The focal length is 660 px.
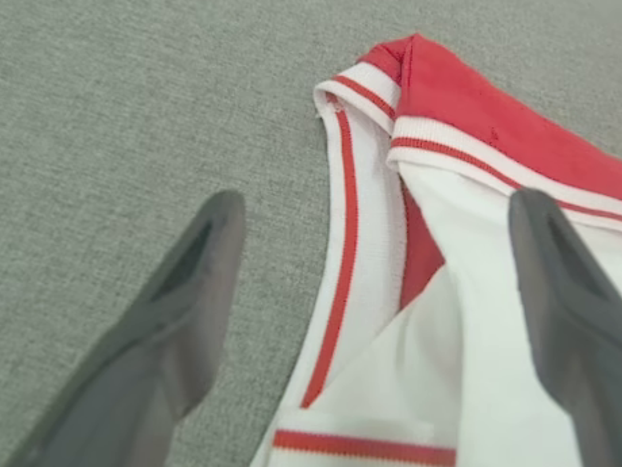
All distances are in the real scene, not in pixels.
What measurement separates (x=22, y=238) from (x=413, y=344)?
0.101 meters

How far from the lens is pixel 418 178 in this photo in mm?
189

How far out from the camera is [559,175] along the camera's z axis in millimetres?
209

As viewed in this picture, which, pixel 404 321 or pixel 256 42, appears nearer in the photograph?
pixel 404 321

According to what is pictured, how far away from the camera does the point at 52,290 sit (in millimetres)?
164

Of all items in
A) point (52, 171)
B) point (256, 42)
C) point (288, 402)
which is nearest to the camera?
point (288, 402)

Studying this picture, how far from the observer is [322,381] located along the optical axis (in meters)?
0.162

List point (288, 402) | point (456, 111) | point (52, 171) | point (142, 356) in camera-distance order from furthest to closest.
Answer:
point (456, 111) > point (52, 171) > point (288, 402) > point (142, 356)

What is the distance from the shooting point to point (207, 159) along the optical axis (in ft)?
0.645

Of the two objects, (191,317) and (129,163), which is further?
(129,163)

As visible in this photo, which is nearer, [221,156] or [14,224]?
[14,224]

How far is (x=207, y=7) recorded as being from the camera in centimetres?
24.4

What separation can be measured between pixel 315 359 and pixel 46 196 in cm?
8.3

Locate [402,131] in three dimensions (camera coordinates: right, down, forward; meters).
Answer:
(0.029, -0.031, 0.197)

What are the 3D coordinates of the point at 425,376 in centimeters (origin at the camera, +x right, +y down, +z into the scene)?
(2.8, 3.5, 15.9)

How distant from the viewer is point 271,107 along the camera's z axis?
8.53 inches

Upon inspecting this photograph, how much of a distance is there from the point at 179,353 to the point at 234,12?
0.626 ft

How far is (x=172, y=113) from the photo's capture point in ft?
0.672

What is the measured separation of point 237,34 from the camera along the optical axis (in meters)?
0.237

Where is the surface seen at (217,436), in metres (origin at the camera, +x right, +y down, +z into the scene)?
(-0.021, 0.046, 0.153)

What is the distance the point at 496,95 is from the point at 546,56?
92 mm

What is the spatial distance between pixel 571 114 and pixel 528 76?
1.03 inches

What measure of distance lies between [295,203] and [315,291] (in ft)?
0.097
